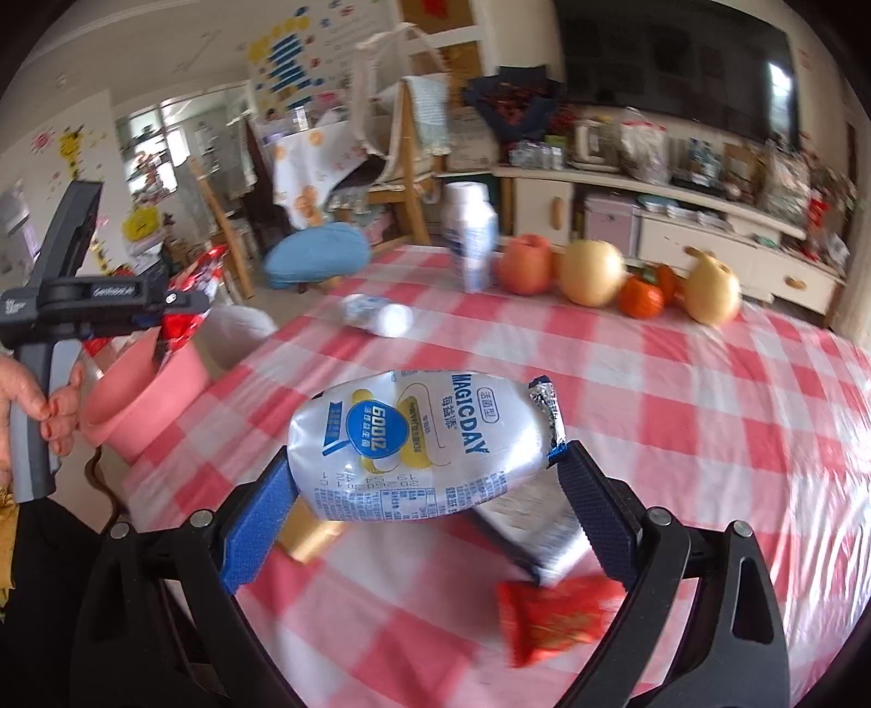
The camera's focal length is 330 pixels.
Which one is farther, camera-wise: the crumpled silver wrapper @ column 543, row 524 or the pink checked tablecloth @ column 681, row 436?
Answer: the pink checked tablecloth
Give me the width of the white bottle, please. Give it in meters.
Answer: ~0.062 meters
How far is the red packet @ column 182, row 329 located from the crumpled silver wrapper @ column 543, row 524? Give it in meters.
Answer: ~0.266 meters
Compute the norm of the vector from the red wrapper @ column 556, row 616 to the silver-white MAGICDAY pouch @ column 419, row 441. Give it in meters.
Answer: ~0.122 meters
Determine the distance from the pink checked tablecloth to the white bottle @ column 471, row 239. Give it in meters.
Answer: ~0.298 meters
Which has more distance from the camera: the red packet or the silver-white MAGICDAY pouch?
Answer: the red packet
